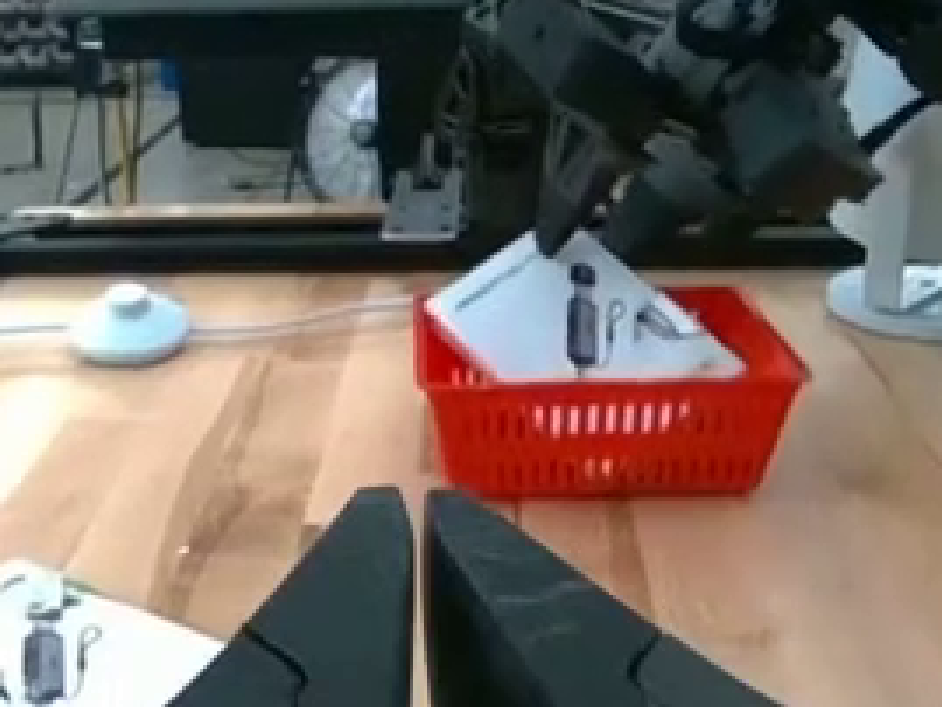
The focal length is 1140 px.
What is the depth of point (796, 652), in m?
0.39
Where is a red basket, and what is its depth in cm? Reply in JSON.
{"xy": [537, 435], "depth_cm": 48.2}
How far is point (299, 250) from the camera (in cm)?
78.3
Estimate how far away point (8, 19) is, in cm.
384.4
